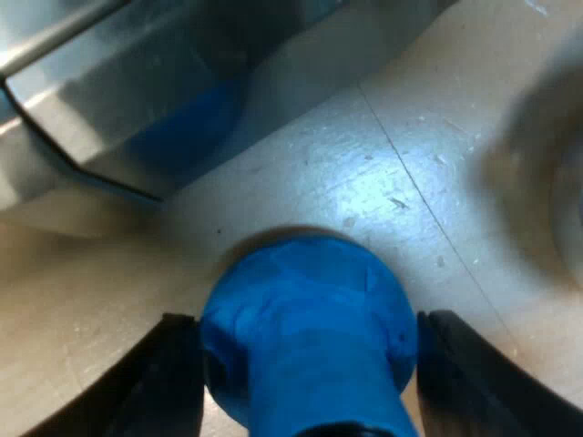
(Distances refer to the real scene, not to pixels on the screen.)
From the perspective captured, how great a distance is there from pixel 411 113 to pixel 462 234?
3.2cm

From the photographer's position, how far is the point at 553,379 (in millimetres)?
143

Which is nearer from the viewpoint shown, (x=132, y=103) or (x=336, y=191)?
(x=132, y=103)

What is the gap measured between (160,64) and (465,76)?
81mm

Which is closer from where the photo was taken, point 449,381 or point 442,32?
point 449,381

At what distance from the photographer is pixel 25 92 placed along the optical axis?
69 mm

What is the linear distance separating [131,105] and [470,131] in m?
0.085

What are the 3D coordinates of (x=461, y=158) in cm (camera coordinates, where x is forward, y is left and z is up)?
(13.1, -3.8, 1.7)

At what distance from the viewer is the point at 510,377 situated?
0.290 feet

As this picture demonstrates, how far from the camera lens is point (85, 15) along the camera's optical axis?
2.65 inches

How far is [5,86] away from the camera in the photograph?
0.228 feet

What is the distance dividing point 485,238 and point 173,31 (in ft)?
0.306

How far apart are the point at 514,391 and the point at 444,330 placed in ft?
0.073

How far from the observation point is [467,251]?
136 millimetres

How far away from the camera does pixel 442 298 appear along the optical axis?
137mm

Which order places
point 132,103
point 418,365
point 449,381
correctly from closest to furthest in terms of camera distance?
point 132,103 → point 449,381 → point 418,365

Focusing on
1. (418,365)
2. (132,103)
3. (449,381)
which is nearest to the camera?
(132,103)

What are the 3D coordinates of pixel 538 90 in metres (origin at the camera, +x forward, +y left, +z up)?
(0.130, -0.056, 0.033)

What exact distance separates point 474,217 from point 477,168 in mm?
12

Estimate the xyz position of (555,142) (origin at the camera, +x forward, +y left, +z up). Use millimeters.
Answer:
(132, -61, 21)

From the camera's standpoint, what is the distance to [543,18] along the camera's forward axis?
0.127m

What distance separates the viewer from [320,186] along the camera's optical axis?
0.130 m

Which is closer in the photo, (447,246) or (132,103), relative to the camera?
(132,103)
